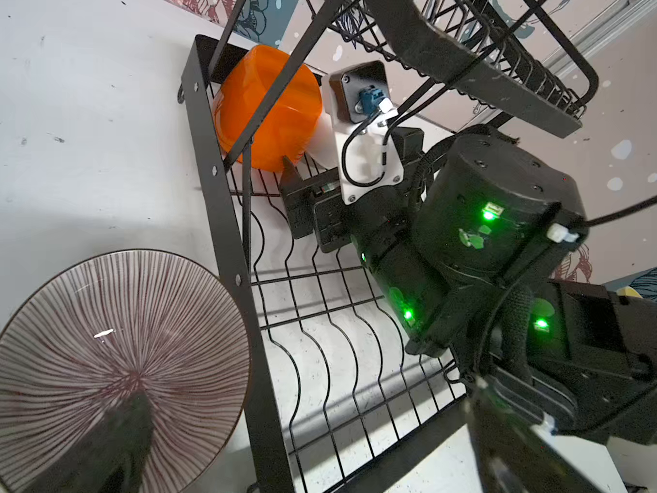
Is the strip of image to the left of the mauve striped bowl located at (x=133, y=322) narrower than the strip to its right? Yes
A person stands in front of the camera, facing it. Which of their hands, left or right, is nearer to the mauve striped bowl located at (x=133, y=322)? Right
